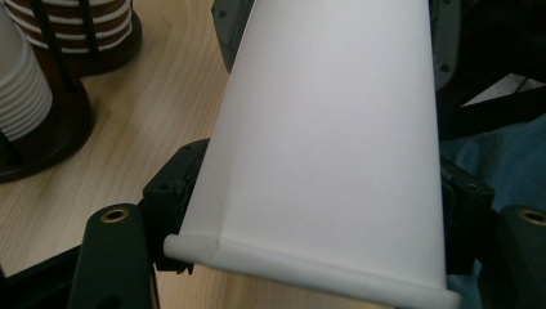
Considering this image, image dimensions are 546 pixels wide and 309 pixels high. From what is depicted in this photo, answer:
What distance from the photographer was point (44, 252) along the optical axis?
0.164 m

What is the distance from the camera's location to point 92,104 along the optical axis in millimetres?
222

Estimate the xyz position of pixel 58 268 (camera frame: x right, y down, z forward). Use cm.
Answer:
(-4.7, 2.5, 6.1)

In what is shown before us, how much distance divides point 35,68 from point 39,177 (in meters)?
0.070

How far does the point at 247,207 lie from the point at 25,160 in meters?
0.188

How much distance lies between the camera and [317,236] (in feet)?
0.204

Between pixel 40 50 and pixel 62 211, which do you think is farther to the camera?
pixel 40 50

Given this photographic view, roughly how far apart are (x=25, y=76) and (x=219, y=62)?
0.166m

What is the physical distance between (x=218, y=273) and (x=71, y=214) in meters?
0.103

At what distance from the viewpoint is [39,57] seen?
0.702ft

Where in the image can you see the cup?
(335,140)

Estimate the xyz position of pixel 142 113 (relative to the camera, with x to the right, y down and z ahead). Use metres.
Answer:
(-0.108, -0.033, 0.232)

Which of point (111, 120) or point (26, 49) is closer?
point (26, 49)

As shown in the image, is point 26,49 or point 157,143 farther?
point 157,143

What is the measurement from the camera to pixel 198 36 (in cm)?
30.2

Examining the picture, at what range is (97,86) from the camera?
9.09 inches

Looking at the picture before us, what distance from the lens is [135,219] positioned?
68 mm

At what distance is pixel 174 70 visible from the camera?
268mm
